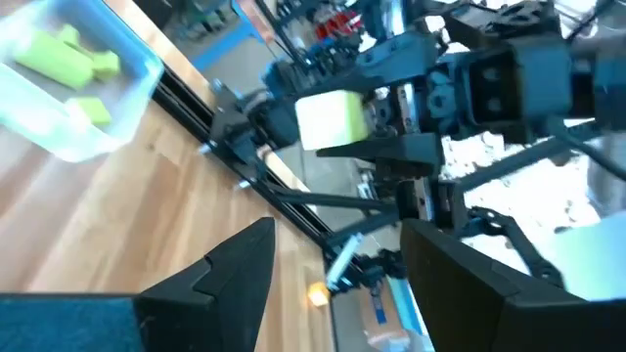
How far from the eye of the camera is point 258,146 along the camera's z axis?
59.1 centimetres

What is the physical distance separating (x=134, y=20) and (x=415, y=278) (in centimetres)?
61.6

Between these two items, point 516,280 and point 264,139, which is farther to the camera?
point 264,139

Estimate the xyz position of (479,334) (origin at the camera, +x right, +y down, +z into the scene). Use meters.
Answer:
(0.035, 0.033, 0.067)

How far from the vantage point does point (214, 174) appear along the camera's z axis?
54.2cm

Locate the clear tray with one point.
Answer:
(137, 93)

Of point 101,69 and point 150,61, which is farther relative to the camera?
point 150,61

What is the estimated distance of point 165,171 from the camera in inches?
17.46

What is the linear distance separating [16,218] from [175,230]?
16.7 cm

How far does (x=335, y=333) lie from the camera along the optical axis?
67.5cm

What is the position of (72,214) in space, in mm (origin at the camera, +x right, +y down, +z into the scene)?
(-236, 35, 305)

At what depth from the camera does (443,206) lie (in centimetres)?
26.1

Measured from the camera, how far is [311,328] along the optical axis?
0.600 meters

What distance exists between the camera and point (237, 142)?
22.65 inches

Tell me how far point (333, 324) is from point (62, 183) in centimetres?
56.5

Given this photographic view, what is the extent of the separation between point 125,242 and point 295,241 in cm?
40.4

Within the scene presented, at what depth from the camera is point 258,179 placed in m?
0.629

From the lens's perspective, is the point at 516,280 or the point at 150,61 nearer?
the point at 516,280
